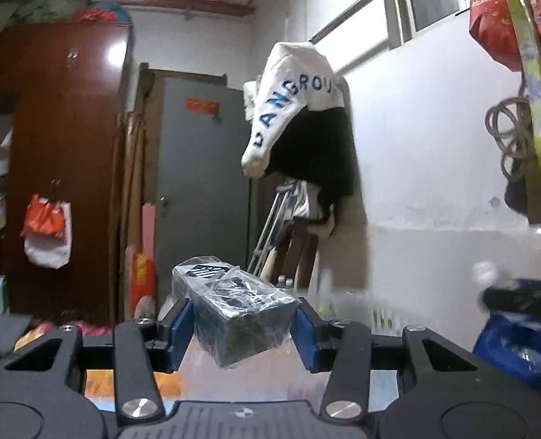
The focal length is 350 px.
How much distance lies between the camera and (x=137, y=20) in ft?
8.520

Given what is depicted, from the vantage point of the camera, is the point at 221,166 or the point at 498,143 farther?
the point at 221,166

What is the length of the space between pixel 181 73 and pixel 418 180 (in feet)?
7.726

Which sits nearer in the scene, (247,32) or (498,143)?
(498,143)

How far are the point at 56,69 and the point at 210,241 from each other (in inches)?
70.56

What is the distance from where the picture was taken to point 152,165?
2565 mm

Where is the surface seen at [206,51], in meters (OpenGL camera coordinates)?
(-0.554, 1.538, -2.833)

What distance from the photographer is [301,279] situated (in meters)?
1.695

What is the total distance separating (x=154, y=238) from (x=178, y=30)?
75.25 inches

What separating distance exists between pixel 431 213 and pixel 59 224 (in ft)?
6.873

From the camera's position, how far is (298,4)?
1.958 meters

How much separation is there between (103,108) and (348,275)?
1893mm

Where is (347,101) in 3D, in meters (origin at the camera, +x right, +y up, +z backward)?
(0.356, 0.535, -1.473)

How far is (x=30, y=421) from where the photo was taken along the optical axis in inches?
1.74

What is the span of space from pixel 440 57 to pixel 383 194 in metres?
0.549

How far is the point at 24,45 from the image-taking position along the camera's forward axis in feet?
5.924

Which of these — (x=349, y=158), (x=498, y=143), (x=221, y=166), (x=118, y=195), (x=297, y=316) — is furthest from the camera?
(x=221, y=166)

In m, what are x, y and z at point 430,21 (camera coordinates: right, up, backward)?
(0.632, 0.755, -1.058)

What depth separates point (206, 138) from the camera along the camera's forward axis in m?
2.653

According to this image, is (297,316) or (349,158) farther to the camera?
(349,158)

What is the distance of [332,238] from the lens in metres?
1.575

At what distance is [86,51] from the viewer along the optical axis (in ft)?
6.542

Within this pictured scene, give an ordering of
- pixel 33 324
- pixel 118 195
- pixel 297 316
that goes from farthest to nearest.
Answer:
pixel 118 195 > pixel 33 324 > pixel 297 316
